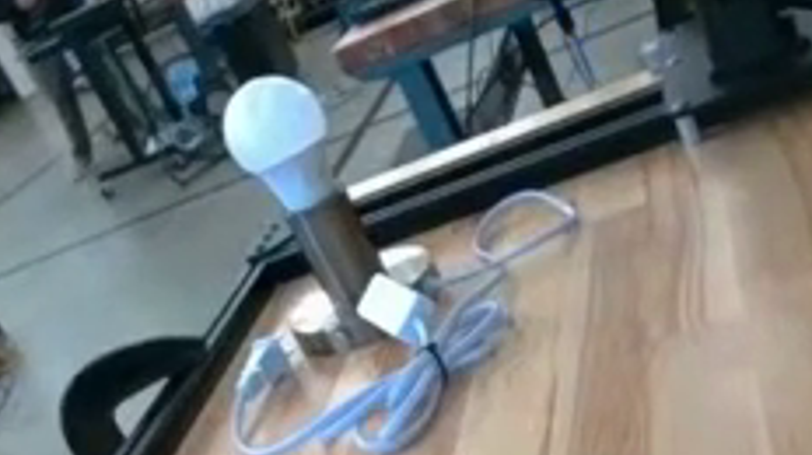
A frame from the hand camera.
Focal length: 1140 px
Query: For someone facing the lens head-on, which arm, left or right, could reach the bulb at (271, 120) without crossing their body?
Result: right
Query: In standard image coordinates, is the x value of the bulb greater than half the image width?
Result: no
